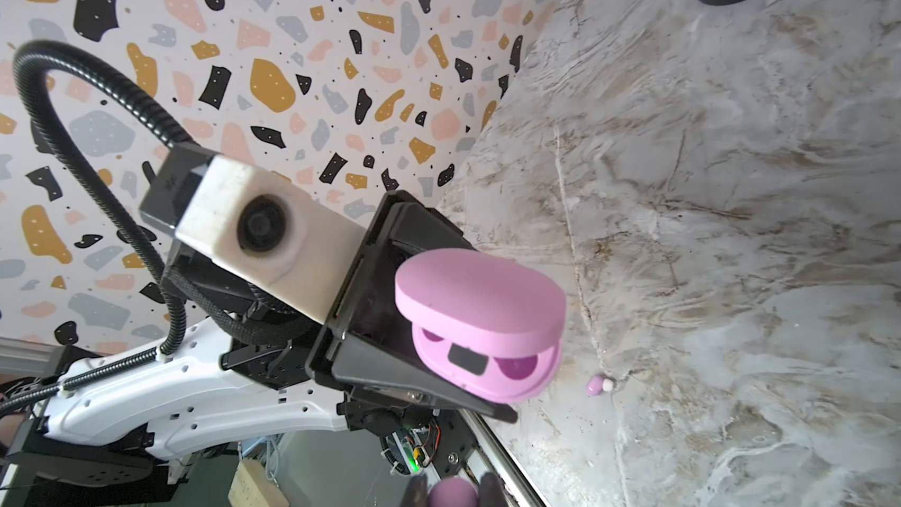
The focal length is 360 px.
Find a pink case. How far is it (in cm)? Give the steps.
Location: (480, 305)
Edge pixels: (396, 303), (559, 345)
Span in the image = sqrt((559 - 396)**2 + (345 - 303)**2) = 168 px
Actual span ~ 5.5 cm
Depth = focal length * actual span / span in the image = 360 * 5.5 / 168 = 11.8 cm
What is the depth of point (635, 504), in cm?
32.7
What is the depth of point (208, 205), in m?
0.111
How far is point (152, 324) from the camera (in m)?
0.584
